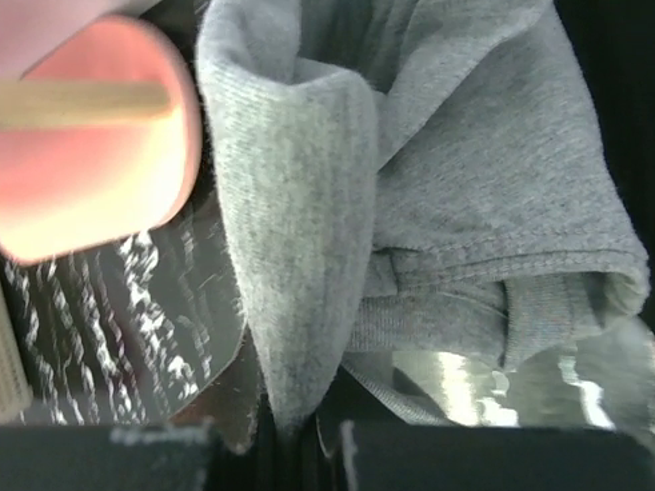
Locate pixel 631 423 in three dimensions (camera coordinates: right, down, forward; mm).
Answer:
(168, 99, 295)

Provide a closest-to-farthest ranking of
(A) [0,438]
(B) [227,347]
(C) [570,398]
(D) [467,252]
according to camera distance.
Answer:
1. (A) [0,438]
2. (D) [467,252]
3. (C) [570,398]
4. (B) [227,347]

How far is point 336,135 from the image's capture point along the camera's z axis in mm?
75

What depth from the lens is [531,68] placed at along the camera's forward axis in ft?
0.533

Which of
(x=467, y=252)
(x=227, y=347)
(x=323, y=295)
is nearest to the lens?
(x=323, y=295)

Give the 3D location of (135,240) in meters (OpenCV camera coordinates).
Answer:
(-0.190, -0.005, 0.506)

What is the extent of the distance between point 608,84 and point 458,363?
0.183 m

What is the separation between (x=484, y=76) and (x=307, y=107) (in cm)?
10.6

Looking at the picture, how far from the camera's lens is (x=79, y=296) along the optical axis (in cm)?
58.7

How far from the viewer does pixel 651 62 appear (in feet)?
0.795

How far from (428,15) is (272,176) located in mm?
103

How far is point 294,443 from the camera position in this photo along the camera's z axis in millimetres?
86

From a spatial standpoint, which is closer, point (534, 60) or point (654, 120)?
point (534, 60)

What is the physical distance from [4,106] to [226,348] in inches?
10.48

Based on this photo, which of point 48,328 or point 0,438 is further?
point 48,328

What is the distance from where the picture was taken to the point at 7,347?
682mm

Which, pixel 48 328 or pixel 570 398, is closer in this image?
pixel 570 398

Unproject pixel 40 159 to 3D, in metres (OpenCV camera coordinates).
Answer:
(-0.295, -0.089, 0.520)

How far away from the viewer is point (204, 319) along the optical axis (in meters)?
0.473

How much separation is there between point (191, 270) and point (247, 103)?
41.4 cm

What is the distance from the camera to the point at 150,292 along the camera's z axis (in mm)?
510

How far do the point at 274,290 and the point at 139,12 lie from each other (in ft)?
1.402

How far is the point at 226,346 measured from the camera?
1.528 feet
